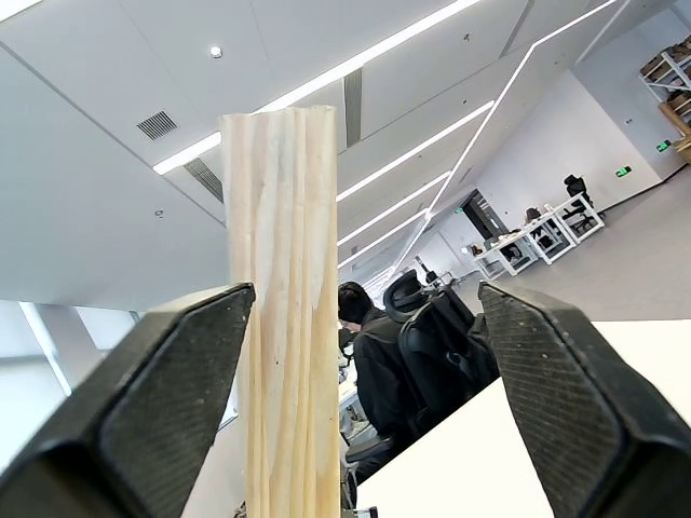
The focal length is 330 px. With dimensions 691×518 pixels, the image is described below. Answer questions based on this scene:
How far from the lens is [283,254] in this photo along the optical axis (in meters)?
0.117

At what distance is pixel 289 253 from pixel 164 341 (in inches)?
2.35

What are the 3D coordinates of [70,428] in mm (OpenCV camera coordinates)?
(-43, 23, 49)

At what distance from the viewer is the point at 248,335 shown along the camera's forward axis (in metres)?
0.114

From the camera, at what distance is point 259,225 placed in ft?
0.389

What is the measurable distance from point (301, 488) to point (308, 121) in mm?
130

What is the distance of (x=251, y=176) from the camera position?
0.396 feet

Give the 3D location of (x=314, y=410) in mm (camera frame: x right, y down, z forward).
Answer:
(-16, 48, 114)

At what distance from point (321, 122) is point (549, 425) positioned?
11.6 cm

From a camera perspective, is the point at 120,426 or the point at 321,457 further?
the point at 321,457

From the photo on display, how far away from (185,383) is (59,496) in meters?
0.024

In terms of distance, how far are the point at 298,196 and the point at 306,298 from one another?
3.7 cm

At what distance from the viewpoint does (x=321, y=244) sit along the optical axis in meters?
0.118

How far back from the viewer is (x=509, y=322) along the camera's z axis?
8.2cm

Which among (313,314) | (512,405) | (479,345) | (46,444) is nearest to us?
(46,444)

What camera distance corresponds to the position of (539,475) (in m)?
0.074

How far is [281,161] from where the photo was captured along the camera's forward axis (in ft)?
0.395

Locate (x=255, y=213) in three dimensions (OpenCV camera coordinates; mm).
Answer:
(-38, -22, 119)

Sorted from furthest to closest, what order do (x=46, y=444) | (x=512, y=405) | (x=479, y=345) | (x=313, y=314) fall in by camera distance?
(x=479, y=345) > (x=313, y=314) > (x=512, y=405) > (x=46, y=444)

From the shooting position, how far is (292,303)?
0.381ft

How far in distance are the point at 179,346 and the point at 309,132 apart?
90mm

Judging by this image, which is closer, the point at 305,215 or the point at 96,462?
the point at 96,462

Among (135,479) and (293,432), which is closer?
(135,479)
